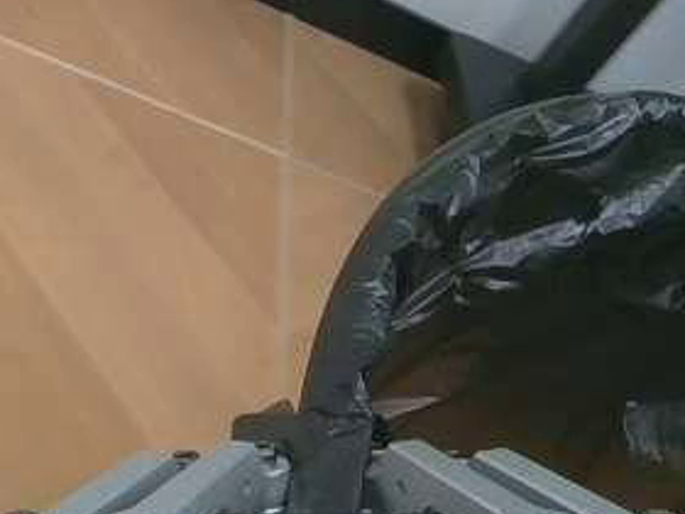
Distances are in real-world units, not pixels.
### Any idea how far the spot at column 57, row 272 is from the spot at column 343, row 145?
about 13.6 inches

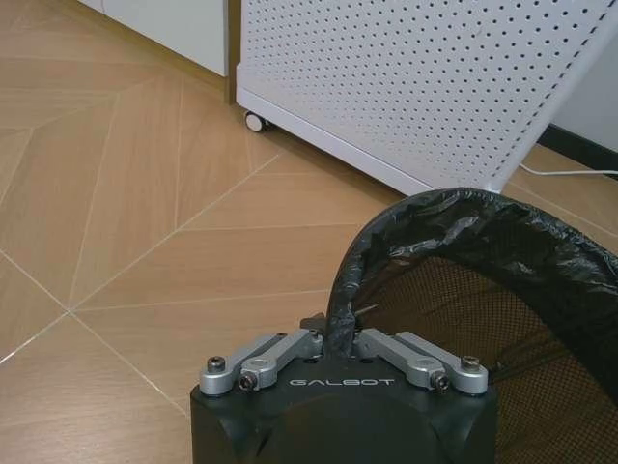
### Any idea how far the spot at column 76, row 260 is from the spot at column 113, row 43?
about 28.5 inches

